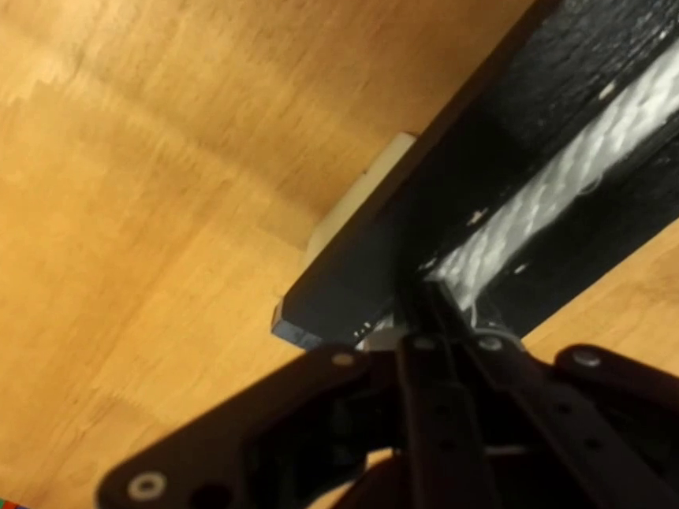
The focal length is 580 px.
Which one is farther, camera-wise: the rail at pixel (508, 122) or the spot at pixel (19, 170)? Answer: spot at pixel (19, 170)
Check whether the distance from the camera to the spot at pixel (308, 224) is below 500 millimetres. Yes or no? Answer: Yes.
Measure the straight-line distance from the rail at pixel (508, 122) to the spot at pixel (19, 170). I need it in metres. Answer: 0.183
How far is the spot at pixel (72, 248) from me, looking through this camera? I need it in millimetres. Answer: 244
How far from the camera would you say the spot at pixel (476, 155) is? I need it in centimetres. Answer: 14.9
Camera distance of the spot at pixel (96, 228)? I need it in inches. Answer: 9.3
